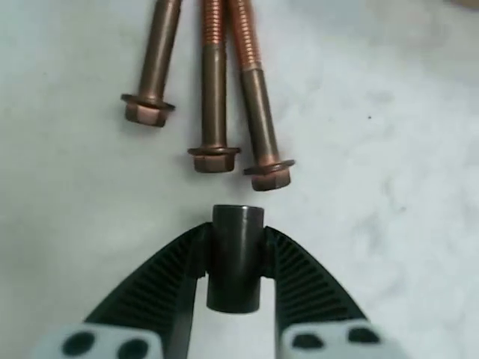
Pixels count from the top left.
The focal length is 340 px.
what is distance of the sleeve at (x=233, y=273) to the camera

approx. 11.4cm

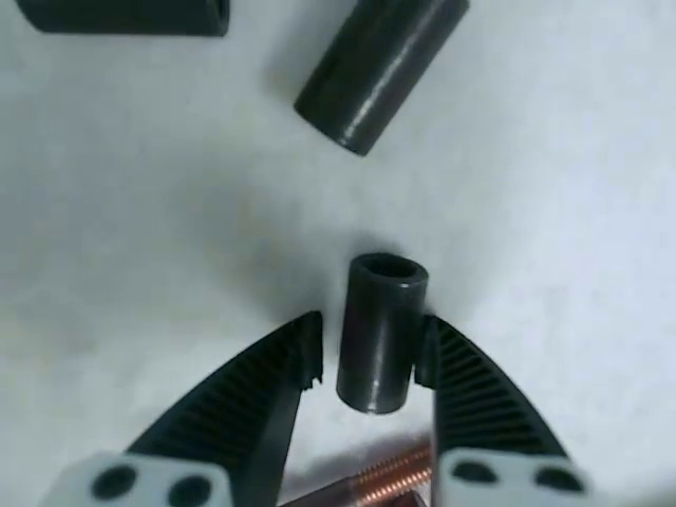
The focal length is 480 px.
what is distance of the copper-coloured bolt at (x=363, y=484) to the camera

approx. 13.8cm

